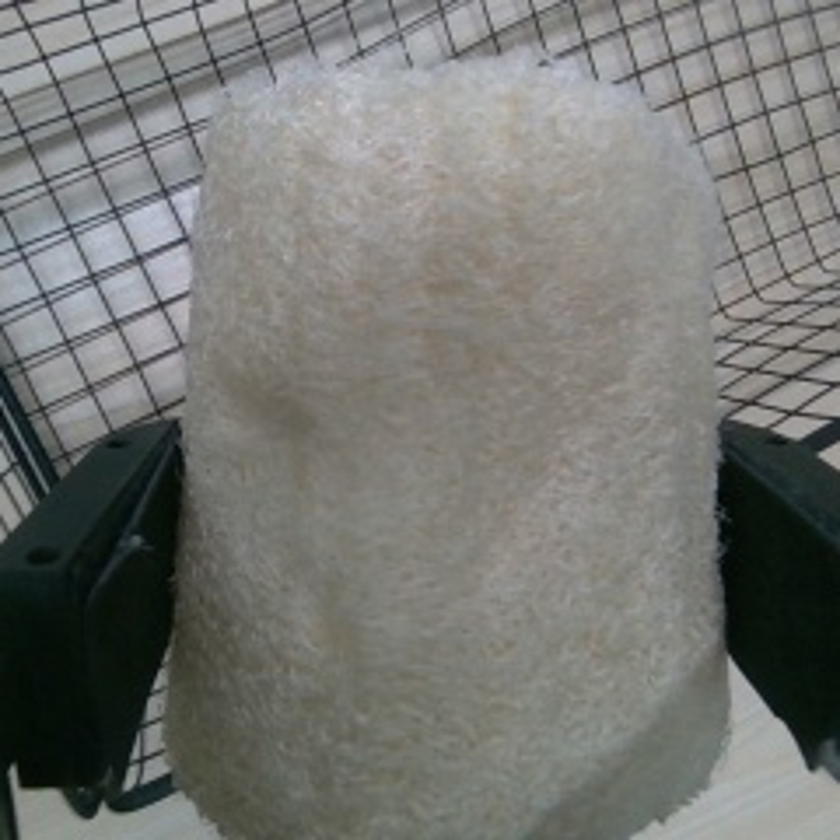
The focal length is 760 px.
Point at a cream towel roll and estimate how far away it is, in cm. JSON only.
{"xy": [456, 474], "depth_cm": 7.2}
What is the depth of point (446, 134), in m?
0.070
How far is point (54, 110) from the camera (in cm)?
19.0
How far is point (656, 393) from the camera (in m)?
0.075
